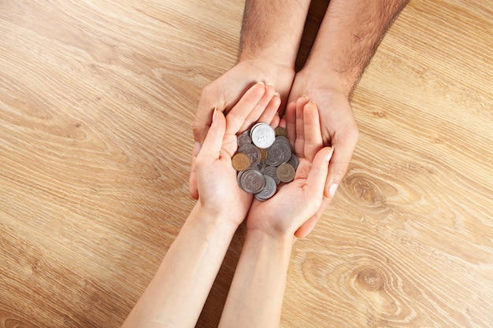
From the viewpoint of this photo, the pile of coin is 68.0 centimeters away.
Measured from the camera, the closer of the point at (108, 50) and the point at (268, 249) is the point at (268, 249).
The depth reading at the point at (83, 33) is 77.1 centimeters.
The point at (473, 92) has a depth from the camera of 74.3 centimeters.
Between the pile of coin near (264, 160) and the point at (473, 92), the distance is 33.0 centimeters.
